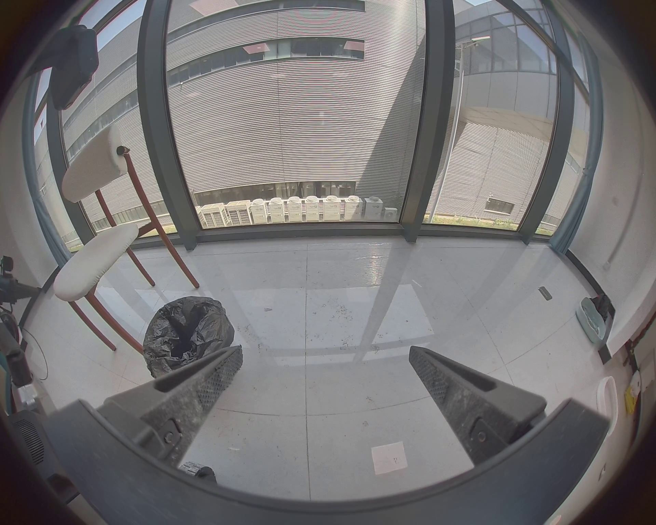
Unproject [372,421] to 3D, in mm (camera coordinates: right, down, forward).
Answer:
(133, 457, 394)

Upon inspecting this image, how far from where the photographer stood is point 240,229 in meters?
1.048

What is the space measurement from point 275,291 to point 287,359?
310 mm

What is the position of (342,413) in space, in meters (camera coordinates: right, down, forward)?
(0.049, 0.437, 0.416)

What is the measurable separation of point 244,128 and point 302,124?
0.304 meters

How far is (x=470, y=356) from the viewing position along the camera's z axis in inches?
19.75

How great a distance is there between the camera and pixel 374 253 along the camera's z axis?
0.945m

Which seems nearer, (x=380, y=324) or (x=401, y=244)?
(x=380, y=324)

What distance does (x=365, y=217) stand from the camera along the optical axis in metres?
1.097

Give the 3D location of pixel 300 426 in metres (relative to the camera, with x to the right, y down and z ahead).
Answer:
(-0.074, 0.464, 0.389)

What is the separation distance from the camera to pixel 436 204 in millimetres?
1021

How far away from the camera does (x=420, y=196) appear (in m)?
0.880

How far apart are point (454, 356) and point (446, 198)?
0.982 meters

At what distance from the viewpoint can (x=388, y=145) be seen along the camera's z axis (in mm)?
827

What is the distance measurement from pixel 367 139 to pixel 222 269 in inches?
40.63

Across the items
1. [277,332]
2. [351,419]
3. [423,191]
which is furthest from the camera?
[423,191]

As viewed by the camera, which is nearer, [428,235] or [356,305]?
[356,305]

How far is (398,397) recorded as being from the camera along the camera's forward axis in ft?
1.445

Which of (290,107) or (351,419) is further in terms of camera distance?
(290,107)

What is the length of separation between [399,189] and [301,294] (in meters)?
0.847

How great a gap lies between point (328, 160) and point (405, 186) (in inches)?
19.42

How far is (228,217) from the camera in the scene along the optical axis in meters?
1.037

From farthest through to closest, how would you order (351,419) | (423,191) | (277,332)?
(423,191) > (277,332) > (351,419)
